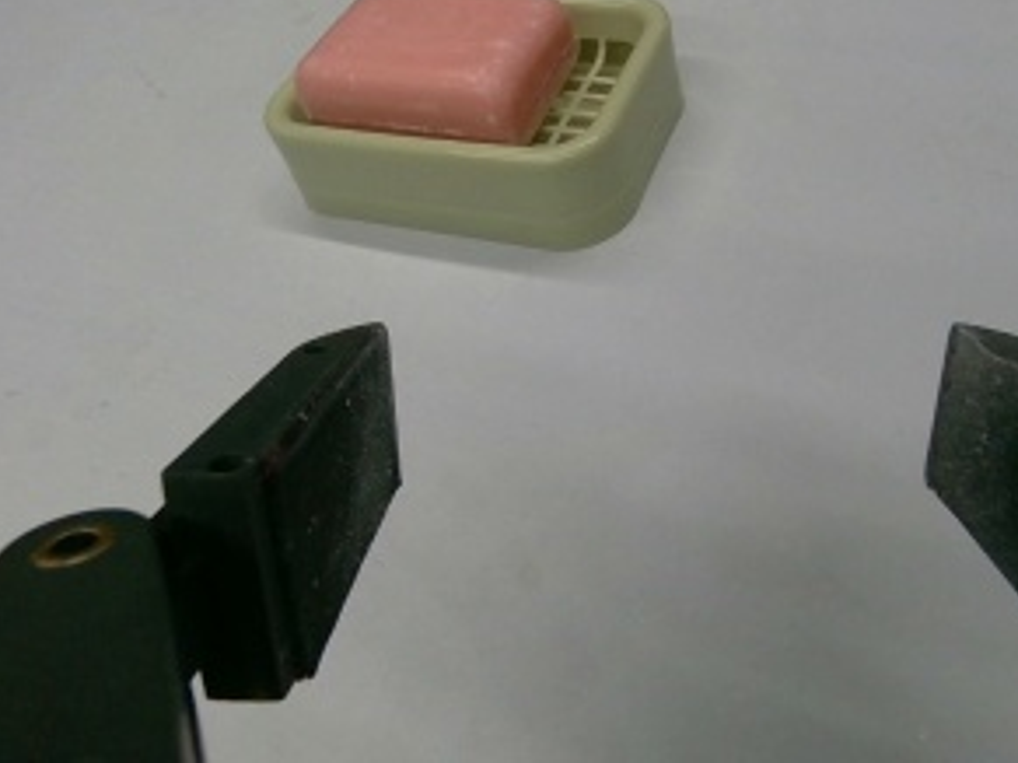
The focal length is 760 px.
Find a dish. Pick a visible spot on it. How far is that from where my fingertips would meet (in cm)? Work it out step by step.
Where the fingertips would meet: at (660, 387), depth ≈ 11.2 cm
Dish: at (596, 169), depth ≈ 21.1 cm
Ahead = object depth - fingertip depth = 21.1 - 11.2 = 9.9 cm
Right of the fingertips ≈ -1.0 cm
Down from the fingertips ≈ -5.4 cm
Distance = √(ahead² + right² + down²) = √(9.9² + (-1.0)² + (-5.4)²) = 11.3 cm
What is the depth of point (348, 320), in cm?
22.9
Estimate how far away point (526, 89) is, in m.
0.22
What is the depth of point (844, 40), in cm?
26.5
